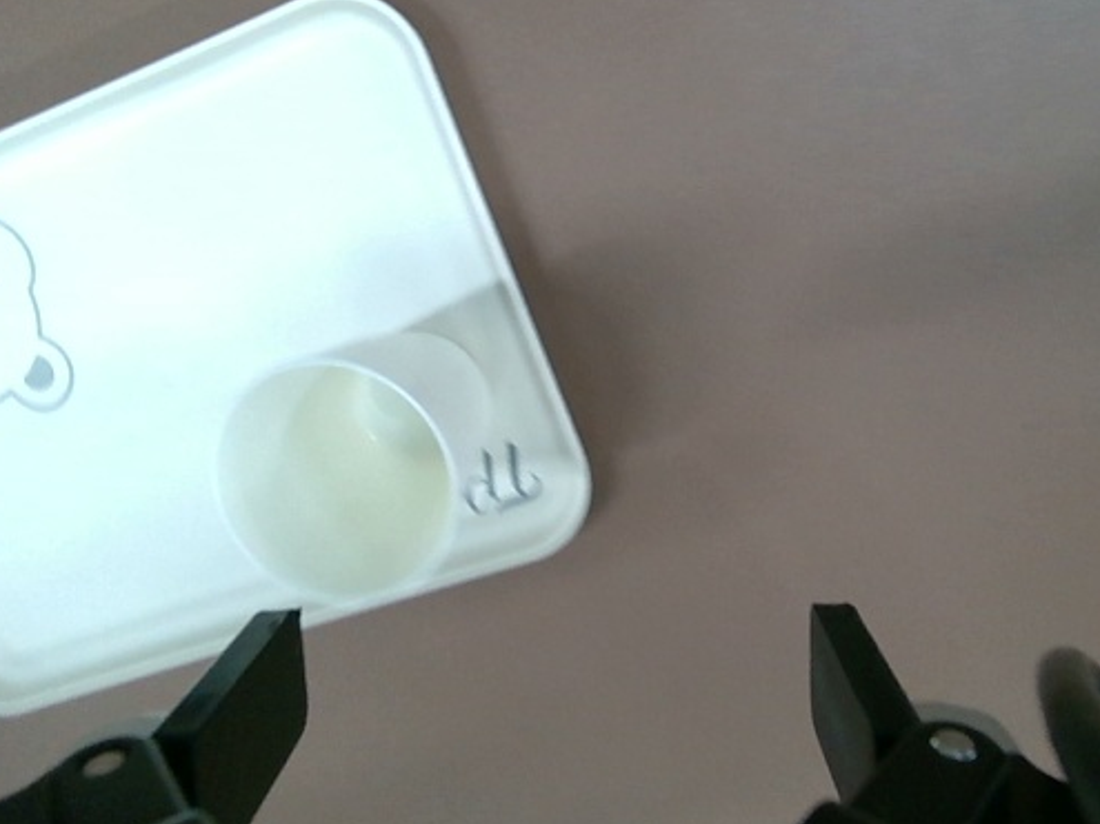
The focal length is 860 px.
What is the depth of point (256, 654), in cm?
13.0
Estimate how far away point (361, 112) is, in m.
0.306
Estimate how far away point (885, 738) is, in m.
0.112
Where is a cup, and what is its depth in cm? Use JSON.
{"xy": [350, 447], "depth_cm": 32.9}
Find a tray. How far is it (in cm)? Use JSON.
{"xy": [261, 203], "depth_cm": 31.7}
